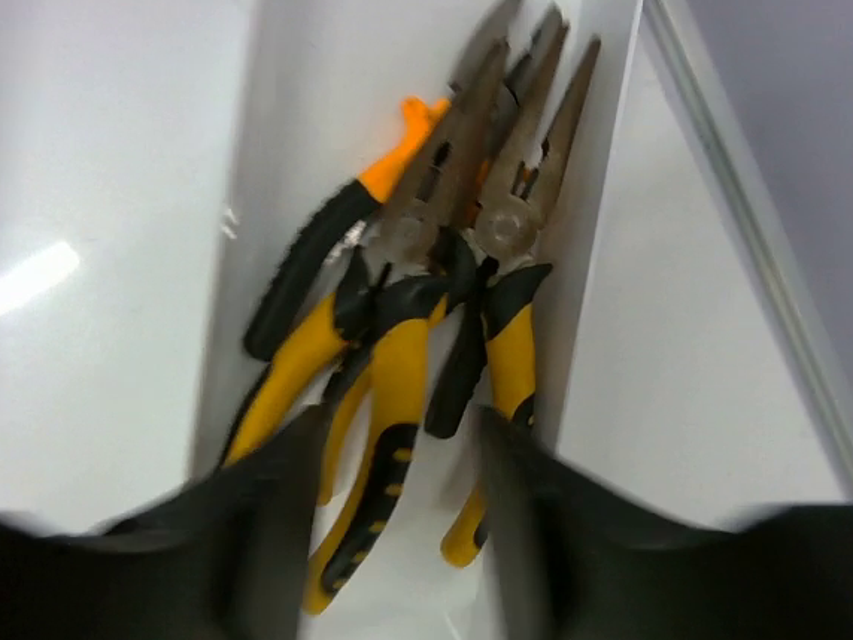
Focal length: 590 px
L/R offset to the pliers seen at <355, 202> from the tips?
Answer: 13 millimetres left
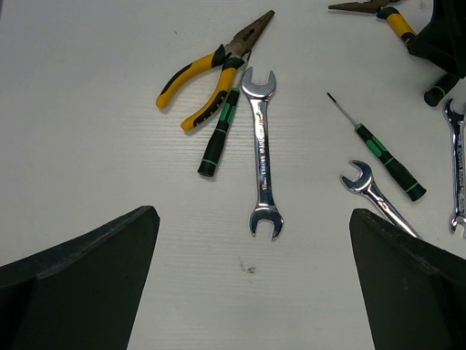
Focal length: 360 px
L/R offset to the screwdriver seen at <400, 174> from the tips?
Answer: 142 millimetres right
